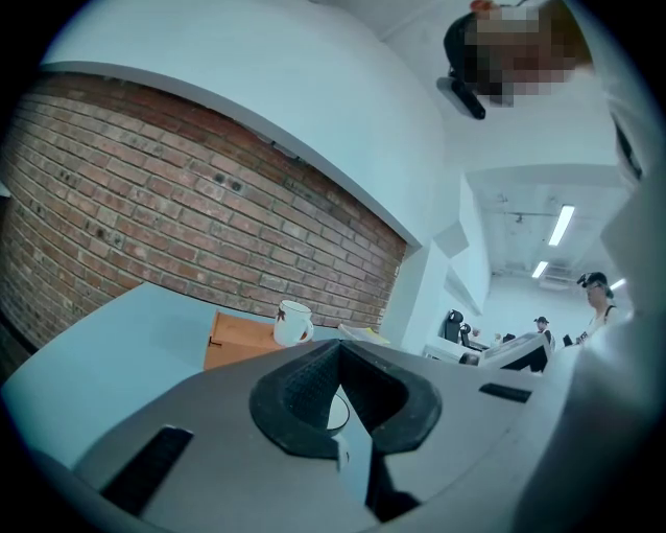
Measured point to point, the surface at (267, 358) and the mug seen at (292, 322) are 9.9 inches apart.
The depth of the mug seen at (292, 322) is 12.5 inches.
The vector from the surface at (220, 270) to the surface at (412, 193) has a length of 41.0 inches.
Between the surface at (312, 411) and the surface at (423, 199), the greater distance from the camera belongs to the surface at (423, 199).
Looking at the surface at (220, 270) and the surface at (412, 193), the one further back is the surface at (412, 193).
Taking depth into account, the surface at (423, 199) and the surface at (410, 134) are 17.8 inches apart.
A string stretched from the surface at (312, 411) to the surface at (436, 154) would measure 64.3 inches.
